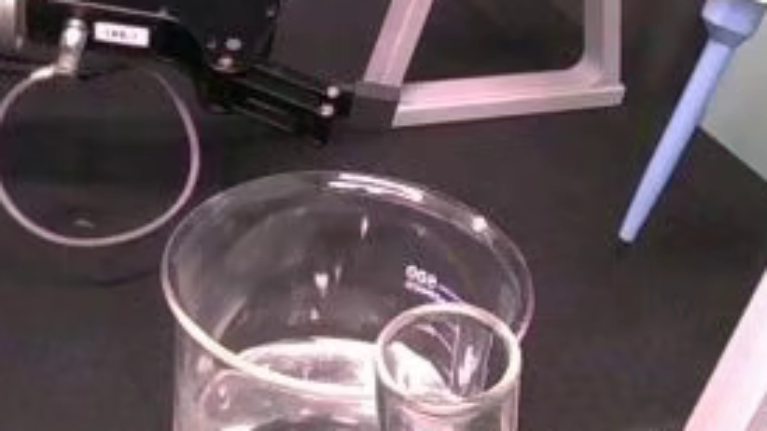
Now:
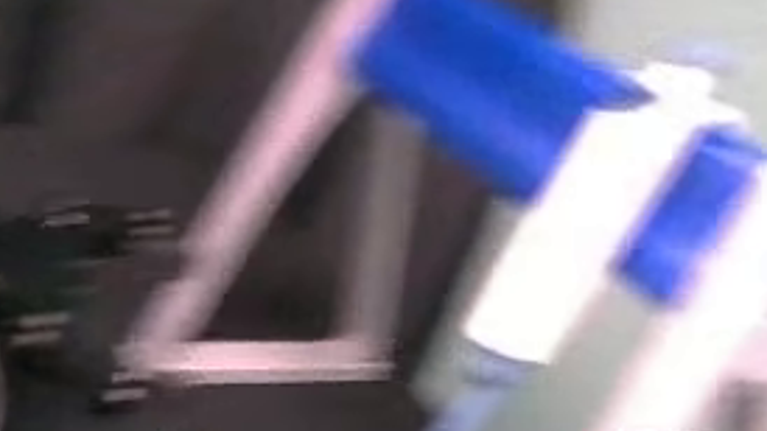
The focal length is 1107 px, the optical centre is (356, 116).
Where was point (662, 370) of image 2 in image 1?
out of view
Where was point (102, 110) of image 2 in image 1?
out of view
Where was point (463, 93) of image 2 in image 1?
out of view
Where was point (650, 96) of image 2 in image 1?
out of view
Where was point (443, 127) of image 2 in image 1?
out of view
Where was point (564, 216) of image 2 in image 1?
out of view
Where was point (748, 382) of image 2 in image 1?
out of view
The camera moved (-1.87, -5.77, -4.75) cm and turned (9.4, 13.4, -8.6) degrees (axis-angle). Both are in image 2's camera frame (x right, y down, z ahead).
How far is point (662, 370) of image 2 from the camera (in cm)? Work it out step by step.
In image 1: out of view, so can't triangulate
Depth ≈ 39.0 cm
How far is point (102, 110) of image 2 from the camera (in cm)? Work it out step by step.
In image 1: out of view, so can't triangulate
Depth ≈ 96.6 cm
